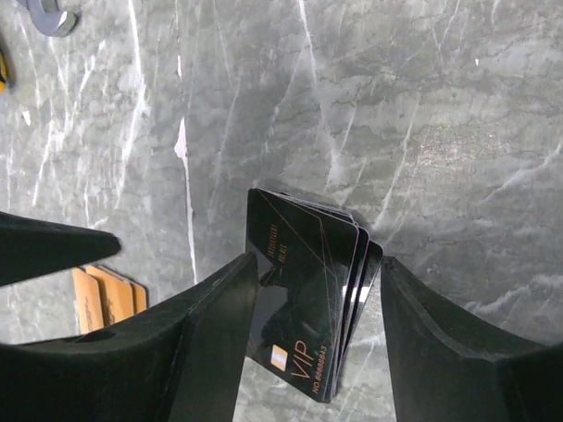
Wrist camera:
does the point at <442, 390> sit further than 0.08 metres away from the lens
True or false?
false
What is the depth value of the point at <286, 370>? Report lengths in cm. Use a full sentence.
The point at <286, 370> has a depth from the camera of 18.6 centimetres.
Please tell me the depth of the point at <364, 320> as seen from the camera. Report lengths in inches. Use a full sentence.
The distance from the camera to the point at <364, 320> is 6.3 inches.
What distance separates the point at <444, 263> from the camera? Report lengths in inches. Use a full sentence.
Seen from the camera, the point at <444, 263> lies at a depth of 5.3 inches.
